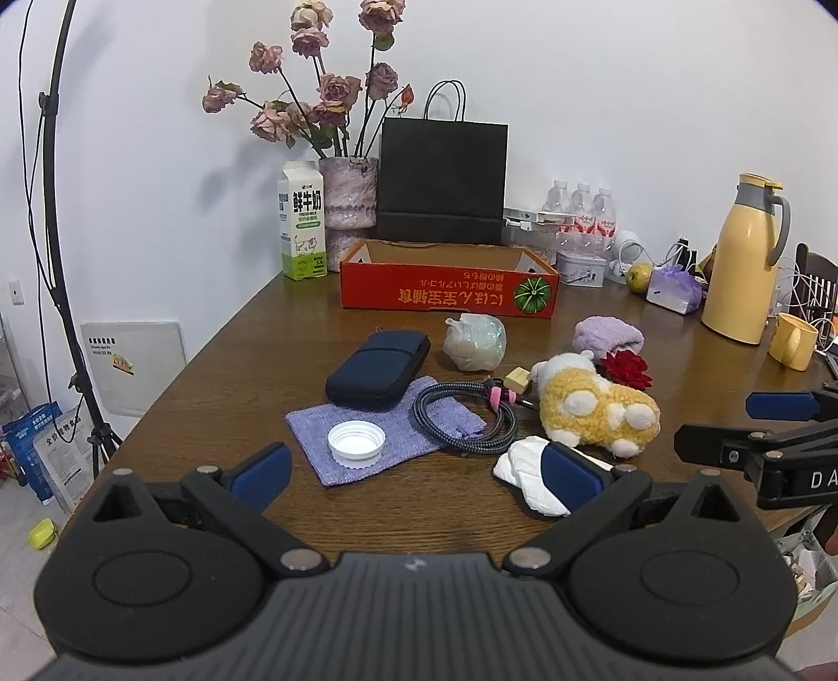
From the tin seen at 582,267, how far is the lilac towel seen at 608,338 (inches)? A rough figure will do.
Approx. 17 in.
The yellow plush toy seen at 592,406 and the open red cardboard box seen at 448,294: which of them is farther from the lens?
The open red cardboard box.
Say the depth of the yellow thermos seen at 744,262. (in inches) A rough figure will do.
Approx. 20 in.
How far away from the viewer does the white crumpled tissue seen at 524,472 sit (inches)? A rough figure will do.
Approx. 10 in.
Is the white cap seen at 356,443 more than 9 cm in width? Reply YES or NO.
NO.
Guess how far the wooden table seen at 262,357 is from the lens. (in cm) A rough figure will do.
Approx. 43 cm.
